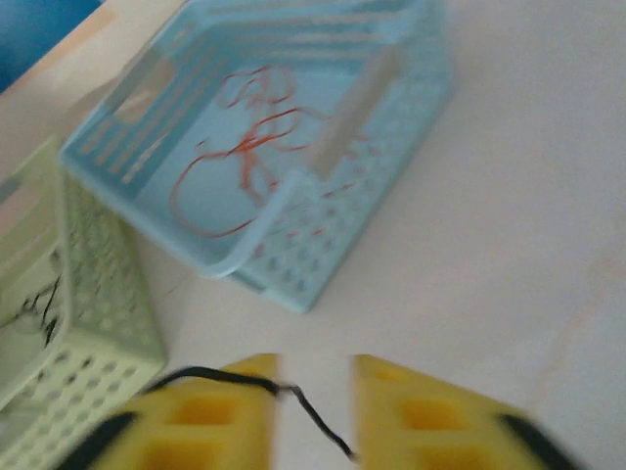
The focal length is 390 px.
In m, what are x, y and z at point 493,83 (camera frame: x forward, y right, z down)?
(0.252, 0.121, -0.100)

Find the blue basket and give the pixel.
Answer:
[333, 235]

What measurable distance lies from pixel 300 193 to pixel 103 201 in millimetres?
261

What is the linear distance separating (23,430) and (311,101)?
12.07 inches

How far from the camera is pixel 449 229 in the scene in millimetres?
217

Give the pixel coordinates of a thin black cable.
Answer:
[318,420]

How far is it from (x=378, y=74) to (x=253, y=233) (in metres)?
0.097

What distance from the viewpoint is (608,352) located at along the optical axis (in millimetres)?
156

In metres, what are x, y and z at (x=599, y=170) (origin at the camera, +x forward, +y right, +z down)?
(0.193, 0.146, -0.032)

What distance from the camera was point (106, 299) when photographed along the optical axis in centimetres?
25.6

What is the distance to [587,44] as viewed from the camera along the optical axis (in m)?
0.233

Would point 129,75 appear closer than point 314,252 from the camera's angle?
No

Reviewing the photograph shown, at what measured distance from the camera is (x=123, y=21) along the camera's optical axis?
393mm

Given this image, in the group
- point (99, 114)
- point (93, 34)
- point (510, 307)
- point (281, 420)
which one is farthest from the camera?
point (93, 34)

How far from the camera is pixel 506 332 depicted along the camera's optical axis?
17.7cm

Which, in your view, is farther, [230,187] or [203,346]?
[230,187]

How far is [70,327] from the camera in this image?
0.677 ft

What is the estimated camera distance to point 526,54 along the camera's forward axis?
0.251m
